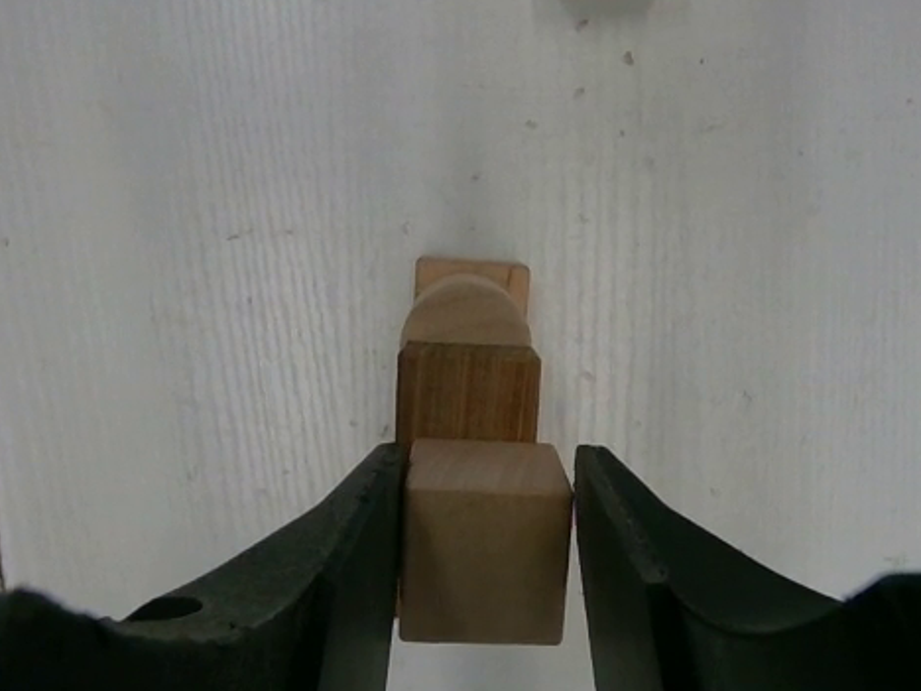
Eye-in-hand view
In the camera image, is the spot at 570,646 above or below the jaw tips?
below
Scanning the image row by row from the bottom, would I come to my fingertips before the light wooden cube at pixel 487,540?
no
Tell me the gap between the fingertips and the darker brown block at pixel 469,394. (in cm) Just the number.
1.5
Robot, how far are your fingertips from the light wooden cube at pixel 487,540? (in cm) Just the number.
2.5
